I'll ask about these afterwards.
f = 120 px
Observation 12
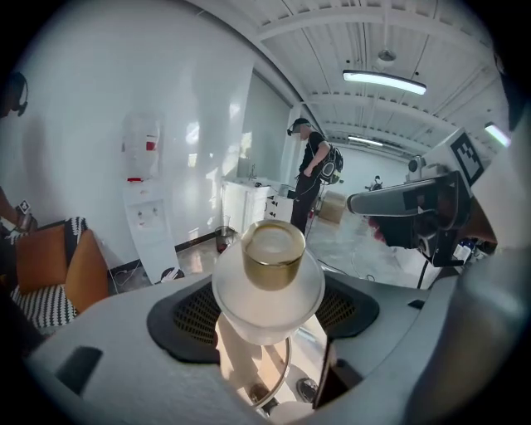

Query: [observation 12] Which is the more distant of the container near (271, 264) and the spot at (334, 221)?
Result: the spot at (334, 221)
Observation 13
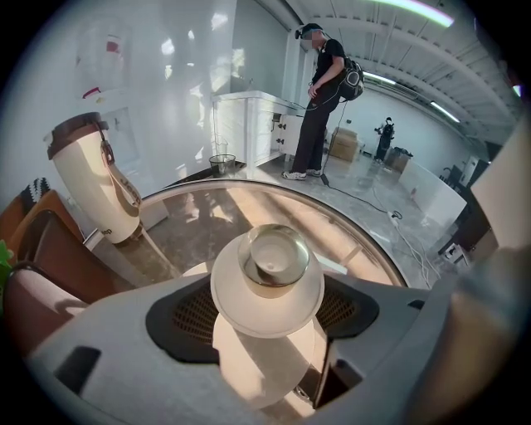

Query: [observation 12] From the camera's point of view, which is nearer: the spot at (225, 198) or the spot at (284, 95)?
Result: the spot at (225, 198)
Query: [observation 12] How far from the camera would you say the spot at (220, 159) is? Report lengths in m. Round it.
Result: 1.4 metres
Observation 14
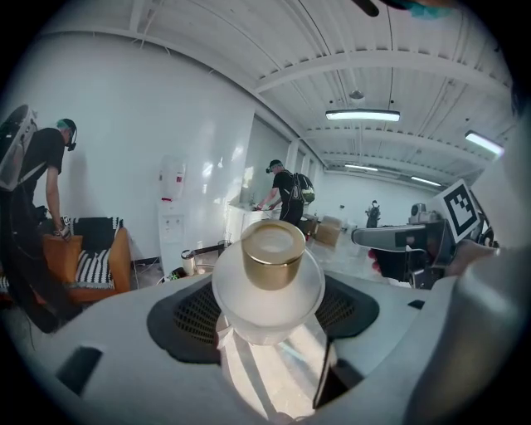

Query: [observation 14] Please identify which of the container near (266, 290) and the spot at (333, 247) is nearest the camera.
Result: the container near (266, 290)
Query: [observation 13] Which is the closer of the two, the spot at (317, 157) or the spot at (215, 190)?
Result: the spot at (215, 190)
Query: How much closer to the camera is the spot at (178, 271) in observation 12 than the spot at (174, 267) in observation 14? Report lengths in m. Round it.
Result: 0.8 metres
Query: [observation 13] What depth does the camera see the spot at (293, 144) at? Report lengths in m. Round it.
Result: 1.3 metres
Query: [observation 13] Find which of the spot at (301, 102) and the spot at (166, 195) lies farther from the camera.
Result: the spot at (301, 102)
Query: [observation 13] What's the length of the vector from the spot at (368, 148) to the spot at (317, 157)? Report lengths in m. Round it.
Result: 4.5 metres
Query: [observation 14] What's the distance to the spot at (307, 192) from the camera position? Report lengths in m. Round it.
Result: 1.6 metres
